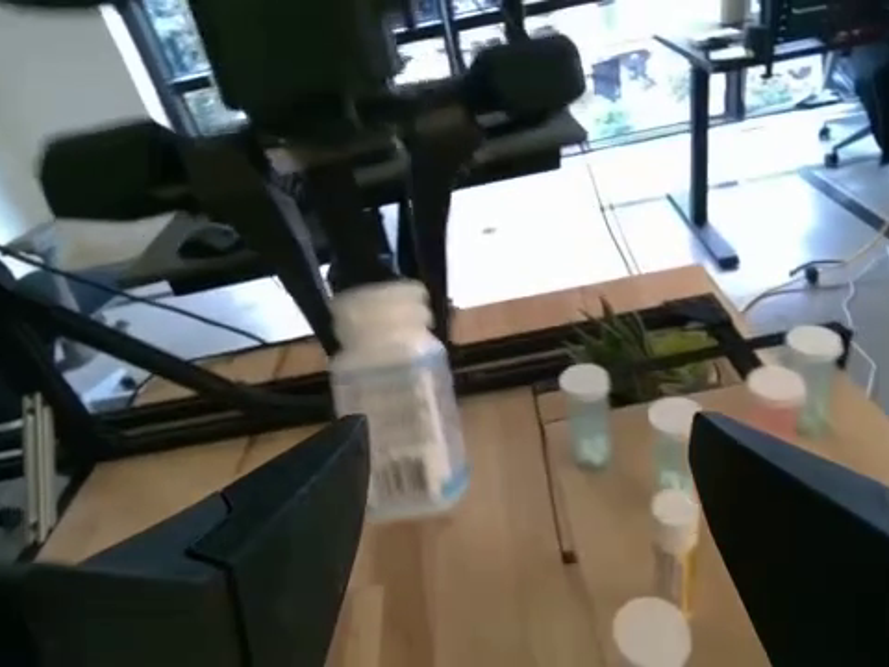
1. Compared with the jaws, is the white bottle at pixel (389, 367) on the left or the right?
Left
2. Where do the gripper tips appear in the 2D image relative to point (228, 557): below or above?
Above
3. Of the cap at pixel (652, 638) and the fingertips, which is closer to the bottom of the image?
The cap at pixel (652, 638)
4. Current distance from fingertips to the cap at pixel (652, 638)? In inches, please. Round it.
6 in
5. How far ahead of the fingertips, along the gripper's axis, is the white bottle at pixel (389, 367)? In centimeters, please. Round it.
10 cm
